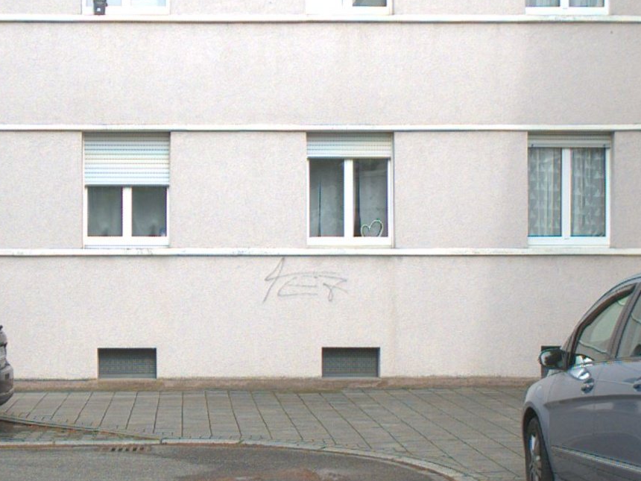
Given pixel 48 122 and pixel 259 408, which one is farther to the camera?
pixel 48 122

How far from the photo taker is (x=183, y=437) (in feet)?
39.3

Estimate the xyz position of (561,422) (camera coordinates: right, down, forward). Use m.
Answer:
(1.56, 1.13, 7.98)

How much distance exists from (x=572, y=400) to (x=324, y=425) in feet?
17.7

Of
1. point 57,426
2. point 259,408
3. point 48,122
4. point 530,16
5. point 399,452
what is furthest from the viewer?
point 530,16

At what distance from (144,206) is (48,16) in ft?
9.04

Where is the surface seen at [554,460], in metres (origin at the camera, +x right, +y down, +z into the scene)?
(1.56, 1.40, 8.21)

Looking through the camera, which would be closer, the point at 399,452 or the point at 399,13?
the point at 399,452

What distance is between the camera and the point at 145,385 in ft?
52.5

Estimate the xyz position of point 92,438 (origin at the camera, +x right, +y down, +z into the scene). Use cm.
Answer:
(-230, 191, 1199)

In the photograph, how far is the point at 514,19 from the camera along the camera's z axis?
16.8 m

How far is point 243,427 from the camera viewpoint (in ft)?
41.3

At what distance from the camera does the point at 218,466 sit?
1004 cm

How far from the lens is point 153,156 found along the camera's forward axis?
1629 cm

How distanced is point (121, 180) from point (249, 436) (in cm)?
543

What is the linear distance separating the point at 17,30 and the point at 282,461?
8.07 m

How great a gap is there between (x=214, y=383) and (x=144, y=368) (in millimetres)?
983

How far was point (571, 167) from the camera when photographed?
55.9ft

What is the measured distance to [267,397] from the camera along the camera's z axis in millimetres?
15236

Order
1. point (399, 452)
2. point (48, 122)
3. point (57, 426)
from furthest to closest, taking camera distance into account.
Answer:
point (48, 122) → point (57, 426) → point (399, 452)

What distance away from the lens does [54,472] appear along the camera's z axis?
9.65 metres

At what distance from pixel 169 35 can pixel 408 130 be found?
3448 millimetres
